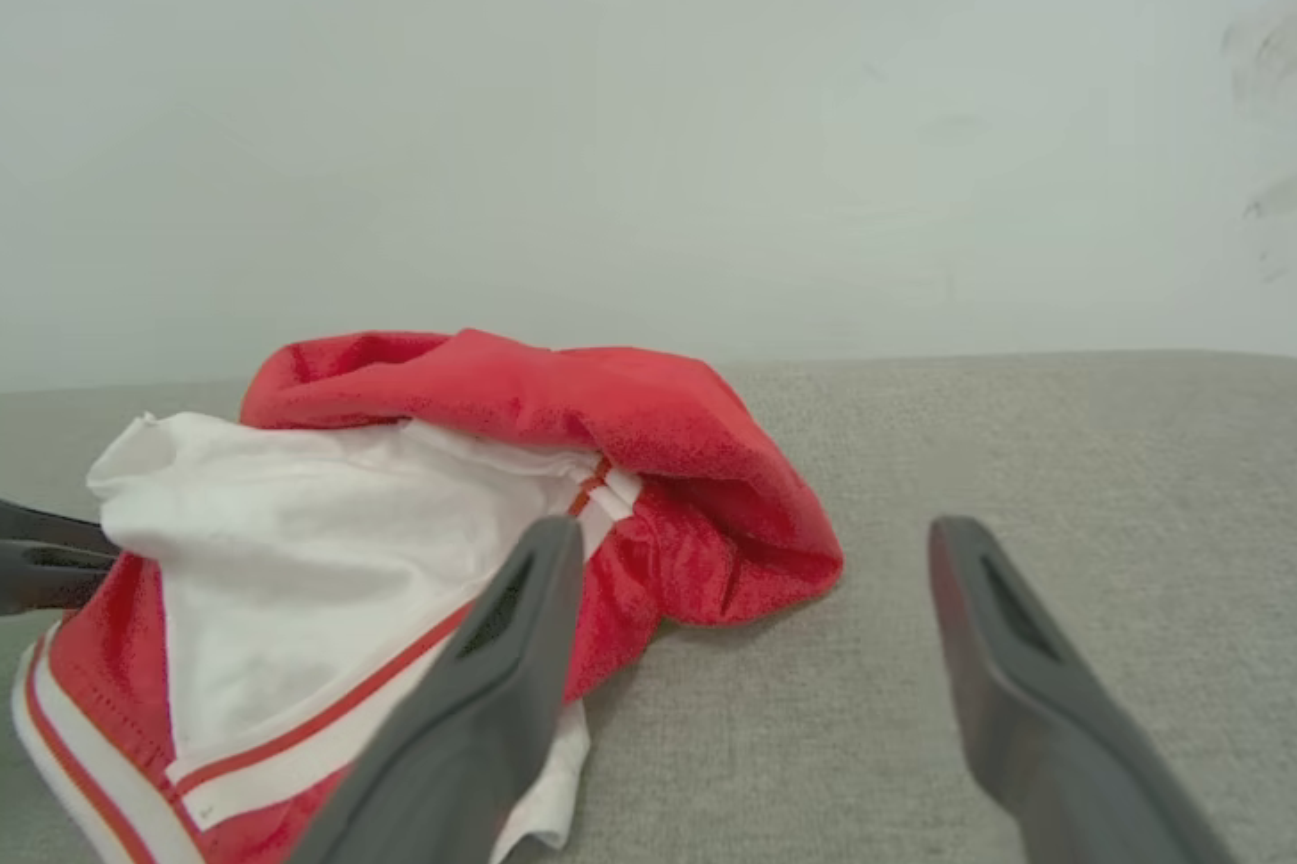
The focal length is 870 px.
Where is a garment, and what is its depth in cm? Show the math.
Location: (314, 524)
Edge pixels: (46, 780), (759, 432)
Apparent size = √((759 − 46)² + (780 − 432)²) = 793 px
True size ≈ 18.4 cm
Depth = focal length × true size / apparent size = 870 × 18.4 / 793 = 20.2 cm
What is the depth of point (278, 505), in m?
0.202
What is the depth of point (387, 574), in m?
0.203
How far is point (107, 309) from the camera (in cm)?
56.9
